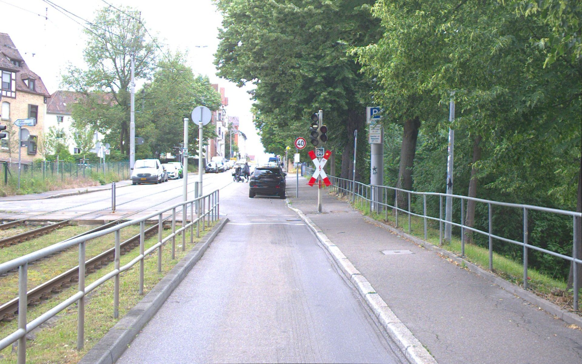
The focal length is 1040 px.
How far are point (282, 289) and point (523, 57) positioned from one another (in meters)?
4.27

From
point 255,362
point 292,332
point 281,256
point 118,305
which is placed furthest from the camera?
point 281,256

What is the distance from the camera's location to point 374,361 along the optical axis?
8.64 m

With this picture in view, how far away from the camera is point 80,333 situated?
9652mm

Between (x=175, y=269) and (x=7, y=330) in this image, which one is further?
(x=175, y=269)

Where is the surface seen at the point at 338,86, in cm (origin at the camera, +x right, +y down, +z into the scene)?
(202, -373, 4244)

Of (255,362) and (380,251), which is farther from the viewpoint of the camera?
(380,251)

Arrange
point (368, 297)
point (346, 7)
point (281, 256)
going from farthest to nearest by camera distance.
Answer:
1. point (346, 7)
2. point (281, 256)
3. point (368, 297)

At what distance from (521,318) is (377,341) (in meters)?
1.79

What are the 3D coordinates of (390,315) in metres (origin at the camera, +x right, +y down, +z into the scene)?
(1.06, 1.42, 10.82)

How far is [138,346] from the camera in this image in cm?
903

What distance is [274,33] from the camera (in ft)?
90.7

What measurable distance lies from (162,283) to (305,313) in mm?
2667

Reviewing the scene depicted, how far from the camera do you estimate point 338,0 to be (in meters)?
25.0

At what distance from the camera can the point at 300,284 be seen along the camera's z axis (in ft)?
46.8

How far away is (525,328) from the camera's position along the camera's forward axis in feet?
32.6

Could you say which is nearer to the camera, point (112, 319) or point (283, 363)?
point (283, 363)

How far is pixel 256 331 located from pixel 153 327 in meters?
1.00

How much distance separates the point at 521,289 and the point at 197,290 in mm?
4090

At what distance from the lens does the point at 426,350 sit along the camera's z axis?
8714 mm

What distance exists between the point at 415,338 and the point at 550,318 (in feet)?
6.60

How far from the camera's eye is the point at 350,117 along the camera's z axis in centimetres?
4604

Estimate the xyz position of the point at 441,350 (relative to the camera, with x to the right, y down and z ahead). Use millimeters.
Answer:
(1275, 1433, 8696)
